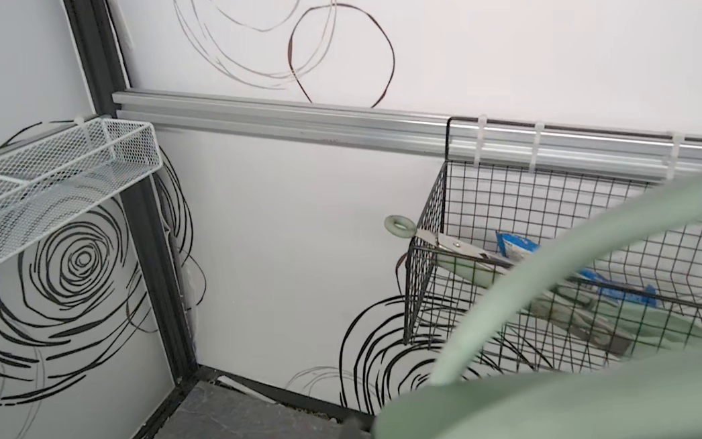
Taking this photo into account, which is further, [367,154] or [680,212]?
[367,154]

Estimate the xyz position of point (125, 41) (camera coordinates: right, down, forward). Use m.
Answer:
(-0.280, -0.208, 0.562)

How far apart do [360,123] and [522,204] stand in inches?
7.01

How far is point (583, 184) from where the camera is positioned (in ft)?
1.330

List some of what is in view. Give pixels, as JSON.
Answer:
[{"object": "black wire basket", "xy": [573, 219]}]

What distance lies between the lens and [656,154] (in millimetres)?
359

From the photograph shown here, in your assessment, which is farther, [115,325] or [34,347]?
[115,325]

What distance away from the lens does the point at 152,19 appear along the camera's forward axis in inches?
20.96

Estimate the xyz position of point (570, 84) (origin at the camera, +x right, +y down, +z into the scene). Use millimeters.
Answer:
(201, -115, 390)

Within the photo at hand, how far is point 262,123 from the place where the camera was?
0.492 meters

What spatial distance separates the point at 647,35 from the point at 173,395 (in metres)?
0.780

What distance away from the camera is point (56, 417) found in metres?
0.598

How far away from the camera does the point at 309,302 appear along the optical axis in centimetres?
66.2

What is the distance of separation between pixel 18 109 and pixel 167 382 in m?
0.457

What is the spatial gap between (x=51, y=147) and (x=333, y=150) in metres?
0.299

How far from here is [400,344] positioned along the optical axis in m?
0.630

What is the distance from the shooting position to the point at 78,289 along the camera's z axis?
59.6cm
